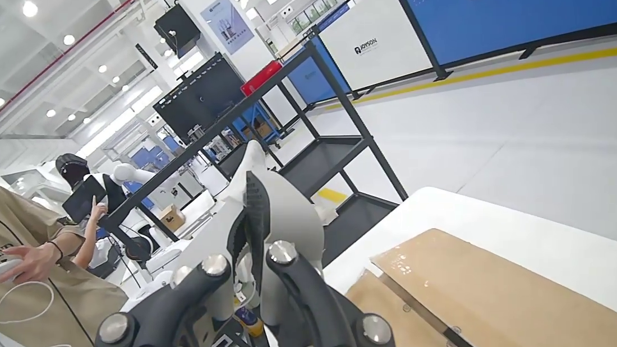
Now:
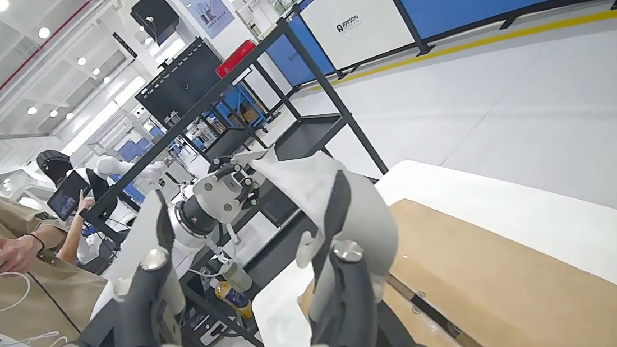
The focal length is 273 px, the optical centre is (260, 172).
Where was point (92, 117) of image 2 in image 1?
[108, 123]
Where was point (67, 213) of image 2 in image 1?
[80, 216]
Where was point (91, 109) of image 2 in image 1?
[107, 115]
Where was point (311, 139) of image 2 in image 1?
[331, 160]
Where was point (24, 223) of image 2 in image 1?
[45, 227]
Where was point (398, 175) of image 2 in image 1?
[422, 202]
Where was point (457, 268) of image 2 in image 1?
[492, 304]
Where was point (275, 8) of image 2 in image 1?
[292, 28]
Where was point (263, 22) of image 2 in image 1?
[280, 40]
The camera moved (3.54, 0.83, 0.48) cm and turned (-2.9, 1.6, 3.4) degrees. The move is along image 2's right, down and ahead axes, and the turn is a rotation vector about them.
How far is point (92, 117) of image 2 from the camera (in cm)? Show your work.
In image 1: (108, 123)
Lens distortion: small
Corrected for the turn = (108, 123) rotated by (2.9, -1.6, -3.4) degrees = (93, 117)
Disparity in x = 93 - 92 = 1 px, too small to triangulate
Estimated depth ≈ 481.7 cm
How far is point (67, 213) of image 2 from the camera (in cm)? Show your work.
In image 1: (80, 216)
Lens distortion: small
Corrected for the turn = (80, 216) rotated by (2.9, -1.6, -3.4) degrees = (73, 214)
Disparity in x = 73 - 67 = 6 px, too small to triangulate
Estimated depth ≈ 127.8 cm
